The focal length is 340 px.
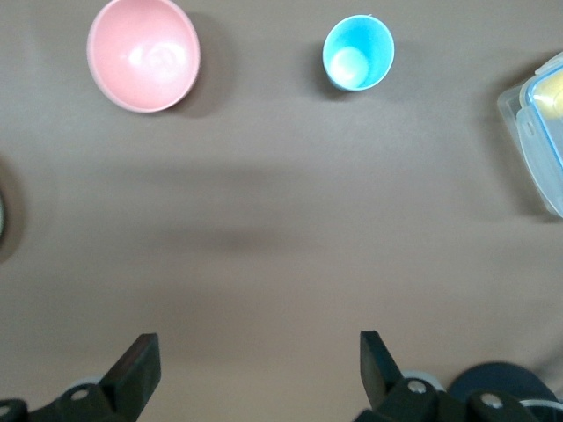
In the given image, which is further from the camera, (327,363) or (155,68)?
(327,363)

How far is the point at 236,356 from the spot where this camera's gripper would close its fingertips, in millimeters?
425

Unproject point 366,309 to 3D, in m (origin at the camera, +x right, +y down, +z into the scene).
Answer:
(0.126, 0.147, 0.516)

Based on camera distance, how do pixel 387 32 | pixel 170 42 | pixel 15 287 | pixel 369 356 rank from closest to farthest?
pixel 369 356
pixel 387 32
pixel 170 42
pixel 15 287

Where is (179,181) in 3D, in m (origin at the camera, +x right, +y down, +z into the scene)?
(-0.151, -0.045, 0.495)

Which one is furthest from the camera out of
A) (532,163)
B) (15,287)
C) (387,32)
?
(15,287)

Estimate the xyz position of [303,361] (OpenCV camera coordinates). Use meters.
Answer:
(0.032, 0.239, 0.541)

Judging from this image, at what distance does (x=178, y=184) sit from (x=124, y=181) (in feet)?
0.267

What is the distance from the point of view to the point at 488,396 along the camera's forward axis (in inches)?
3.84

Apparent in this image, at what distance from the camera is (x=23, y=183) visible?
1.674 feet

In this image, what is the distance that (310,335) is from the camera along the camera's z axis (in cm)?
53.1

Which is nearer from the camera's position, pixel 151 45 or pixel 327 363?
pixel 151 45

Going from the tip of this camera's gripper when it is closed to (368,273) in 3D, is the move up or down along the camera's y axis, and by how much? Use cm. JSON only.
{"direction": "down", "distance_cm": 3.2}

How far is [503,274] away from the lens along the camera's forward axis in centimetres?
49.3

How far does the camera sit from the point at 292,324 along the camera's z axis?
20.84 inches

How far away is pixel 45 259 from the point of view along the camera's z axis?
1.751ft

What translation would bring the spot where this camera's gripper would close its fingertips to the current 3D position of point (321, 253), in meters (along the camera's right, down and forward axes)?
(0.066, 0.001, 0.339)

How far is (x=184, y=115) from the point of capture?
0.476m

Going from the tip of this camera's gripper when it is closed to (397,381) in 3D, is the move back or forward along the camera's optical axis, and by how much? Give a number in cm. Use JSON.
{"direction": "back", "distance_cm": 5.2}

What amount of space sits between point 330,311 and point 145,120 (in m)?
0.392

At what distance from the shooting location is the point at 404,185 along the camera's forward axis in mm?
476

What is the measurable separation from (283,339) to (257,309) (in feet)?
0.217

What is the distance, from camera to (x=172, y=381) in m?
0.562

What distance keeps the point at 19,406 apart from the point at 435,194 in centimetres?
48.4

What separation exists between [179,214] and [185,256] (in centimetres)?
6.6

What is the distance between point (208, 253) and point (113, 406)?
412 millimetres

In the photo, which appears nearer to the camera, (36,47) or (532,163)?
(532,163)
